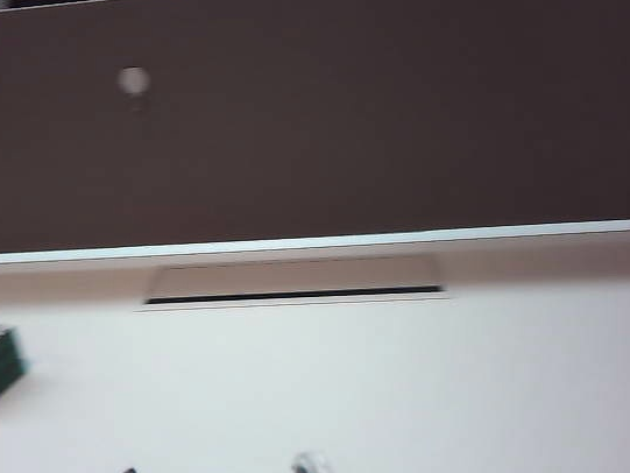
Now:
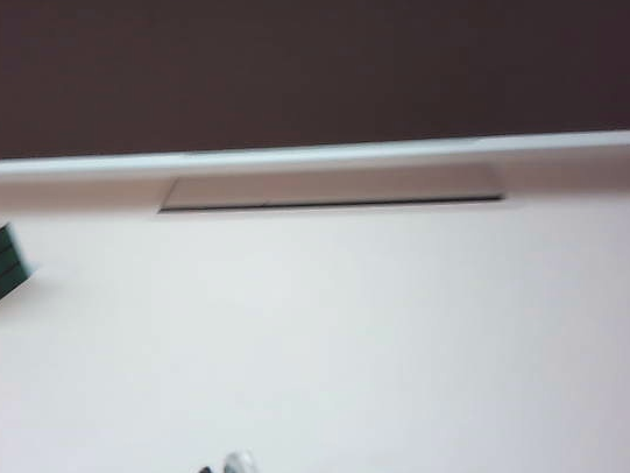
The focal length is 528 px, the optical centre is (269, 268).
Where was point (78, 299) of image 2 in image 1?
[73, 394]
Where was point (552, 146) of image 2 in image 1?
[490, 235]
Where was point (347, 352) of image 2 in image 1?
[308, 441]
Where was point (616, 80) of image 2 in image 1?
[539, 183]
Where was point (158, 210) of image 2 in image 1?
[144, 301]
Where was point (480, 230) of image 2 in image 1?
[424, 320]
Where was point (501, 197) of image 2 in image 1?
[442, 287]
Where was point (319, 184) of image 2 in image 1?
[287, 274]
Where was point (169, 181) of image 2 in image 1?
[152, 271]
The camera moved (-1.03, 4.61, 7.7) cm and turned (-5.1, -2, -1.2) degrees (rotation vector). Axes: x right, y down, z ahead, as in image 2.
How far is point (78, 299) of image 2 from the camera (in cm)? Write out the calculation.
Same point in image 1: (73, 394)
Lens distortion: small
Without the rotation = (73, 394) rotated by (5.1, 2, 1.2) degrees = (95, 340)
Shift in y = 340 − 299 = 41 px
Pixels from centre = 340 − 268 = 72 px
Depth = (focal length × move down − pixels from centre × move ahead) / shift = (528 × 4.61 − 72 × 7.7) / 41 = (2434.08 − 554.4) / 41 = 1879.68 / 41 = 45.8 cm
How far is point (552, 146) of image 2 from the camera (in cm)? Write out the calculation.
Same point in image 1: (490, 235)
Lens distortion: small
Without the rotation = (490, 235) rotated by (5.1, 2, 1.2) degrees = (515, 192)
Shift in y = 192 − 146 = 46 px
Pixels from centre = 192 − 268 = -76 px
Depth = (focal length × move down − pixels from centre × move ahead) / shift = (528 × 4.61 − (-76) × 7.7) / 46 = (2434.08 − (-585.2)) / 46 = 3019.28 / 46 = 65.6 cm
